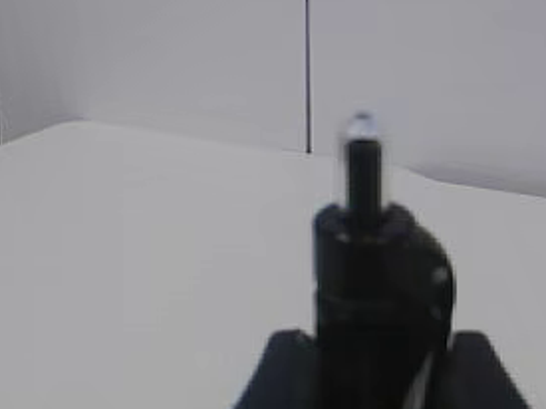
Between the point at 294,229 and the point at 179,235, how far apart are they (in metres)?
0.09

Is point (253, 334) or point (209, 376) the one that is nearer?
point (209, 376)

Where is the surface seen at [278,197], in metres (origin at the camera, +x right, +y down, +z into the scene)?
(0.005, -0.006, 0.876)

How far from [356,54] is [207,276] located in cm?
29.7

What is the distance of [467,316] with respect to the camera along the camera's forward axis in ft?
2.13

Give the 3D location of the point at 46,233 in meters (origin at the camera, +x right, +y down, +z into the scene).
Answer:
(-0.182, 0.023, 0.820)

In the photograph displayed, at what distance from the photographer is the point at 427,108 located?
898mm

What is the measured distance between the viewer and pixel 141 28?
3.373 ft

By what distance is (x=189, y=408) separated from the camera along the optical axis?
1.851ft

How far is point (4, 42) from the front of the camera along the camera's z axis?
1.13 m

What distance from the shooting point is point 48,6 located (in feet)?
3.54

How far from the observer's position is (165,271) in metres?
0.74

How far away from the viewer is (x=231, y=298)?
690 mm

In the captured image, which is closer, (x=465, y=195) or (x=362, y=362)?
(x=362, y=362)

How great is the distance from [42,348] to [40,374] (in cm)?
3.1

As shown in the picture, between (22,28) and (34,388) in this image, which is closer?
(34,388)

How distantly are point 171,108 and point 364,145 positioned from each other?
956 mm
